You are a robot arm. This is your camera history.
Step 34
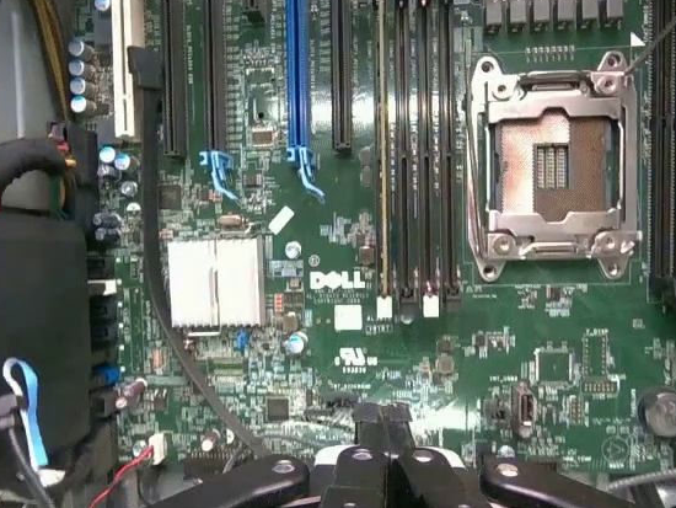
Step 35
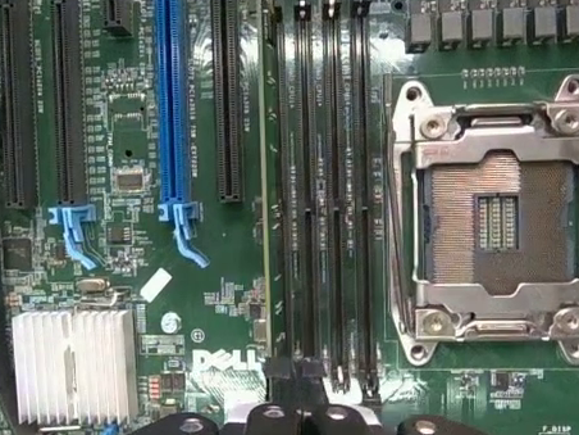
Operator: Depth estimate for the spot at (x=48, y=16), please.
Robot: 7.5 inches
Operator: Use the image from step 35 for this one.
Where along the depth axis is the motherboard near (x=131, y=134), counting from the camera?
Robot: 7.5 inches
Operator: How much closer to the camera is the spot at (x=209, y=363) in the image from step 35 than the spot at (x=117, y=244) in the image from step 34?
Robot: 2.0 inches
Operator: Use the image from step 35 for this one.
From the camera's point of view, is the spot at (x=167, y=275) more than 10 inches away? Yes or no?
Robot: No
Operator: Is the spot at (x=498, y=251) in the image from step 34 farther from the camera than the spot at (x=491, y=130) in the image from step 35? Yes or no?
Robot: Yes
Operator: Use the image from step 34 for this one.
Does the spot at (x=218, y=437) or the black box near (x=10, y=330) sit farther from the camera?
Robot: The spot at (x=218, y=437)
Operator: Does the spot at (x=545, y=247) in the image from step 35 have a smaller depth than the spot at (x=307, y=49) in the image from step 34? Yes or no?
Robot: Yes
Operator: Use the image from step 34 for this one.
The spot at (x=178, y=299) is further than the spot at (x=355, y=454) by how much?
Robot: 4.8 inches
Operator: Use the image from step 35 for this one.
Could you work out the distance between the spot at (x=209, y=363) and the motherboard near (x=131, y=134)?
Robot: 3.7 inches
